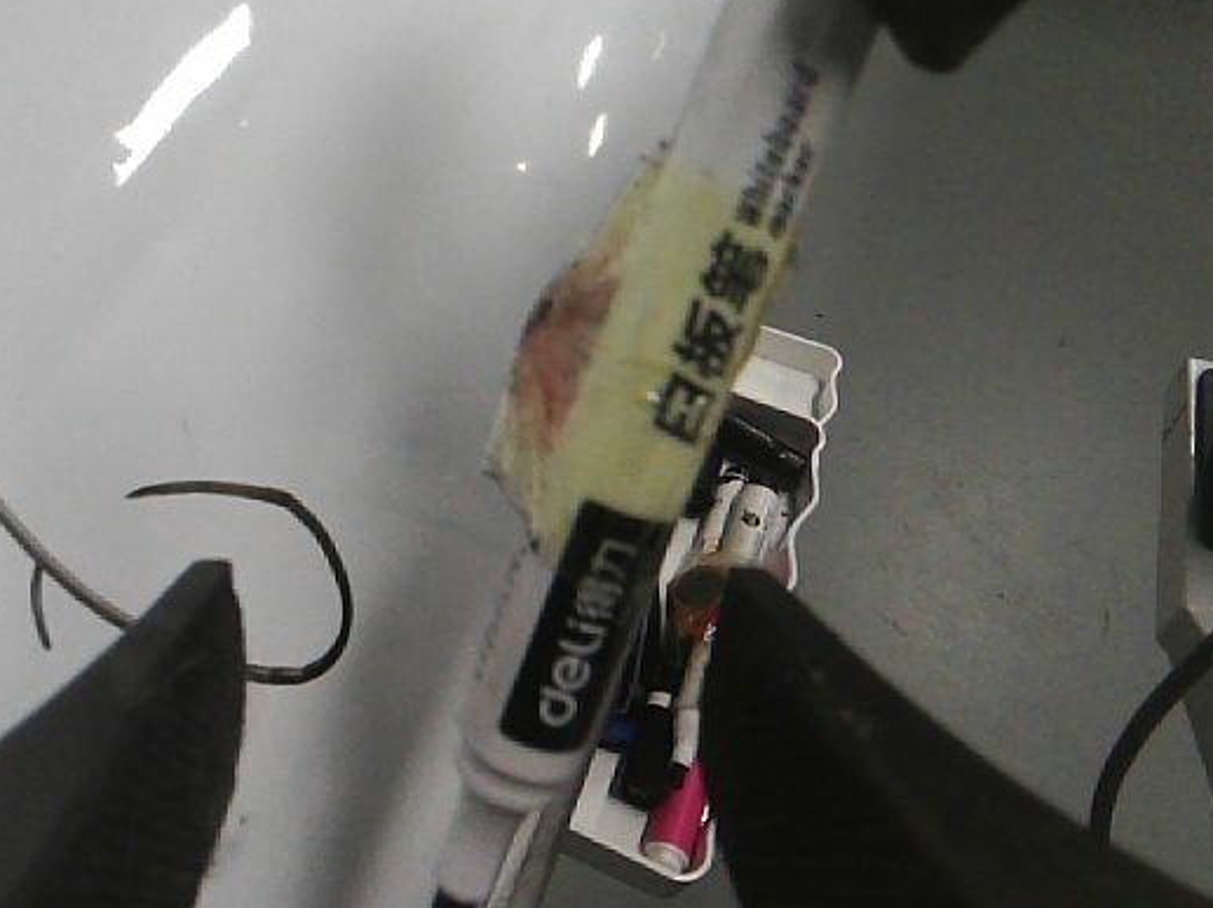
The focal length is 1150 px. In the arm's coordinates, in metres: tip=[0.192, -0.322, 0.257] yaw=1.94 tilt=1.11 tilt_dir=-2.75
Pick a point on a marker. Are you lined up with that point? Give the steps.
Marker: at (665, 390)
Where the gripper would land if lowered straight down: (474, 665)
Gap right in the image ≈ 0.018 m
Gap up in the image ≈ 0.013 m
Image right, in the arm's axes = (cos(yaw), sin(yaw)) = (cos(1.94), sin(1.94)) = (-0.361, 0.933)
Image up, in the arm's axes = (-sin(yaw), cos(yaw)) = (-0.933, -0.361)
Move = gap right * image right + gap up * image up = 0.018 * (-0.361, 0.933) + 0.013 * (-0.933, -0.361) = (-0.019, 0.012) m
Target = tip + move = (0.192, -0.322) + (-0.019, 0.012) = (0.173, -0.310) m
Distance to move = sqrt((-0.019)^2 + 0.012^2) = 0.022 m
Lined up (within 0.02 m)? 0.022 >= 0.02, so no
